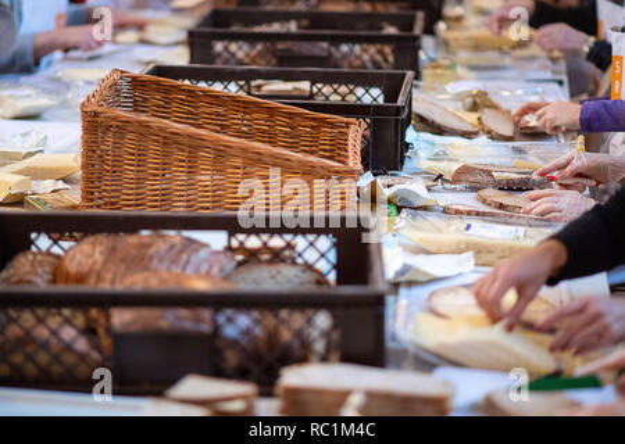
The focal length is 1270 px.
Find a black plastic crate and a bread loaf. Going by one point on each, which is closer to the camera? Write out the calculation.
Black plastic crate: at (327, 99), depth: about 257.5 cm
Bread loaf: at (138, 260), depth: about 167.3 cm
Compare the depths: 167.3 < 257.5
Closer: bread loaf
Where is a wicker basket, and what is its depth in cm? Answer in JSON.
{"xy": [206, 149], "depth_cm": 200.8}
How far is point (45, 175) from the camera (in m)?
2.352
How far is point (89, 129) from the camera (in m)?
2.054
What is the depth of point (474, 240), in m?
1.933
